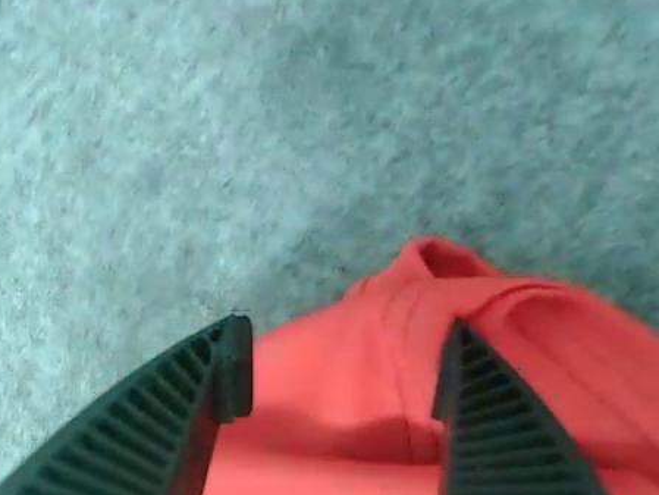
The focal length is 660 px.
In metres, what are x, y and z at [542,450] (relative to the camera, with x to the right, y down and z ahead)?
(0.030, 0.029, 0.097)

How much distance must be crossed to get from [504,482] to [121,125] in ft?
0.54

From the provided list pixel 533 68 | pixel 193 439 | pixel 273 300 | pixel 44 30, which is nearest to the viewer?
pixel 193 439

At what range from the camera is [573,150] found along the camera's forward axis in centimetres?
16.1

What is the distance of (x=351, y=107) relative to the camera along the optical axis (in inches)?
7.12

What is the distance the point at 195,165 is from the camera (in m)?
0.20

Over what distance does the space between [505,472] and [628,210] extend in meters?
0.09

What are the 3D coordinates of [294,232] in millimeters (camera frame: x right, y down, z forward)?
(-10, -4, 190)

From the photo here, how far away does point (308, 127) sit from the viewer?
7.31 inches

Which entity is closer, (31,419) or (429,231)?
(429,231)

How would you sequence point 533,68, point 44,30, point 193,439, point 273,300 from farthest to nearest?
1. point 44,30
2. point 273,300
3. point 533,68
4. point 193,439

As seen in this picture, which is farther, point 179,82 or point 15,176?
point 15,176

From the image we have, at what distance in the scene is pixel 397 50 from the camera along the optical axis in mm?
175

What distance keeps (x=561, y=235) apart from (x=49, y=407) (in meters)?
0.18

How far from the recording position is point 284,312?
0.632 feet

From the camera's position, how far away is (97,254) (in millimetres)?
216

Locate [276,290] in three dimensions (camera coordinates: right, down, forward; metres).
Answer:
(-0.015, 0.012, 0.193)

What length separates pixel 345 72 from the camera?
0.592 ft

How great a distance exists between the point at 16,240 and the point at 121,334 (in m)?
0.05

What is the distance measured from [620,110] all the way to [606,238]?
0.098 feet

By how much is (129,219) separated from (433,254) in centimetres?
9.9

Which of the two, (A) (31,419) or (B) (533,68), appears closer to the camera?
(B) (533,68)

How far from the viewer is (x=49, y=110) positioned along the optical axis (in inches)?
8.59
